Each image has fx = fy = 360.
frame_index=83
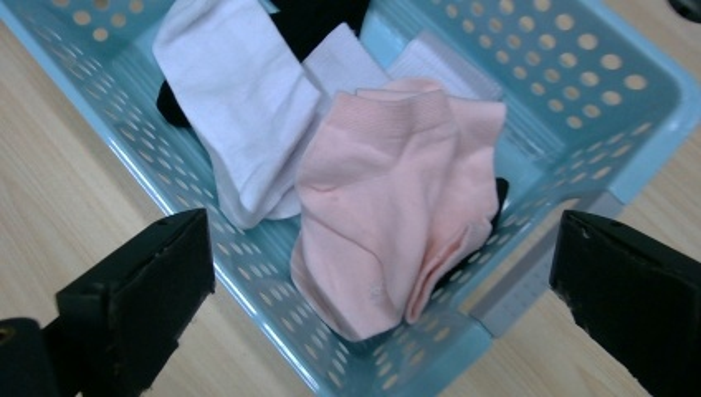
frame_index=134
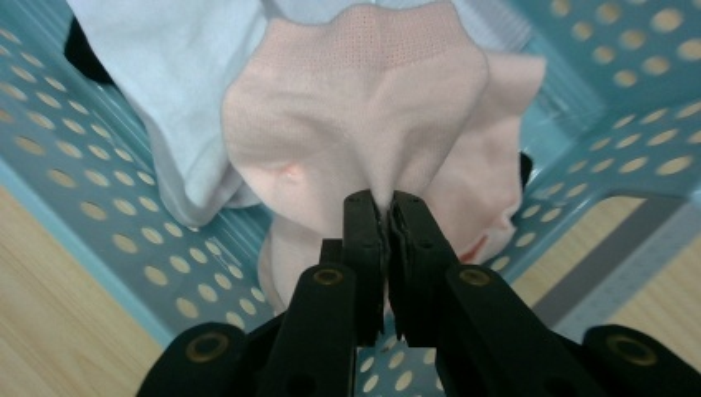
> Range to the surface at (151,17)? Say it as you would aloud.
seventeen centimetres
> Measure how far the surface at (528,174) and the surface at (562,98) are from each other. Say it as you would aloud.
five centimetres
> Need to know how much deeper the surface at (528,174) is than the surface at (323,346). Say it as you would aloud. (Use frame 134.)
twelve centimetres
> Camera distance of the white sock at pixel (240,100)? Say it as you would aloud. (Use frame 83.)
twenty-three centimetres
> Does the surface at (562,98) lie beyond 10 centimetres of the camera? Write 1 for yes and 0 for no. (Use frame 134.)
1
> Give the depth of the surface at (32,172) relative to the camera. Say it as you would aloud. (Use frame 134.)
eleven centimetres
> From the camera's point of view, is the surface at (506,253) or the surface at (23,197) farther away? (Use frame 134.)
the surface at (506,253)
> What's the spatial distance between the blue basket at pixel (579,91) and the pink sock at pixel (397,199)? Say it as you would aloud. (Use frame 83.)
twelve centimetres
